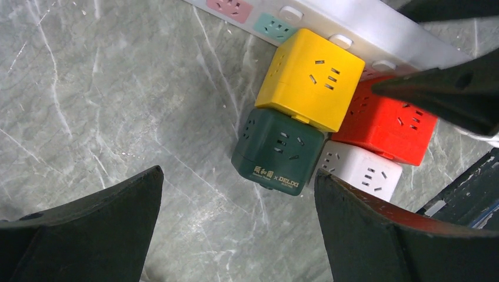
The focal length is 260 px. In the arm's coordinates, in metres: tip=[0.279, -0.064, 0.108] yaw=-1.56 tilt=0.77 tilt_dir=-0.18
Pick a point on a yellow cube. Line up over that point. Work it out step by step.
Yellow cube: at (310, 79)
Going straight down, the gripper lands at: (224, 146)
Gap right in the picture ≈ 0.056 m
Gap up in the picture ≈ 0.058 m
Picture right, in the arm's axes = (cos(yaw), sin(yaw)) = (cos(-1.56), sin(-1.56)) = (0.011, -1.000)
Picture up, in the arm's axes = (-sin(yaw), cos(yaw)) = (1.000, 0.011)
Move = gap right · picture right + gap up · picture up = 0.056 · (0.011, -1.000) + 0.058 · (1.000, 0.011) = (0.059, -0.055) m
Target = tip + move = (0.279, -0.064) + (0.059, -0.055) = (0.338, -0.119) m
Distance to move = √(0.059² + (-0.055)²) = 0.081 m
Already lined up (within 0.02 m)? 0.081 ≥ 0.02, so no
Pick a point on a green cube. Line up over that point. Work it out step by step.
Green cube: at (278, 151)
Going straight down, the gripper lands at: (224, 146)
Gap right in the picture ≈ 0.036 m
Gap up in the picture ≈ 0.005 m
Picture right, in the arm's axes = (cos(yaw), sin(yaw)) = (cos(-1.56), sin(-1.56)) = (0.011, -1.000)
Picture up, in the arm's axes = (-sin(yaw), cos(yaw)) = (1.000, 0.011)
Move = gap right · picture right + gap up · picture up = 0.036 · (0.011, -1.000) + 0.005 · (1.000, 0.011) = (0.005, -0.036) m
Target = tip + move = (0.279, -0.064) + (0.005, -0.036) = (0.284, -0.100) m
Distance to move = √(0.005² + (-0.036)²) = 0.036 m
Already lined up (within 0.02 m)? 0.036 ≥ 0.02, so no
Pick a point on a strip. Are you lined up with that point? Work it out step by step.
Strip: at (359, 29)
Going straight down, the gripper lands at: (224, 146)
Gap right in the picture ≈ 0.082 m
Gap up in the picture ≈ 0.091 m
Picture right, in the arm's axes = (cos(yaw), sin(yaw)) = (cos(-1.56), sin(-1.56)) = (0.011, -1.000)
Picture up, in the arm's axes = (-sin(yaw), cos(yaw)) = (1.000, 0.011)
Move = gap right · picture right + gap up · picture up = 0.082 · (0.011, -1.000) + 0.091 · (1.000, 0.011) = (0.092, -0.081) m
Target = tip + move = (0.279, -0.064) + (0.092, -0.081) = (0.371, -0.145) m
Distance to move = √(0.092² + (-0.081)²) = 0.123 m
Lined up (within 0.02 m)? 0.123 ≥ 0.02, so no
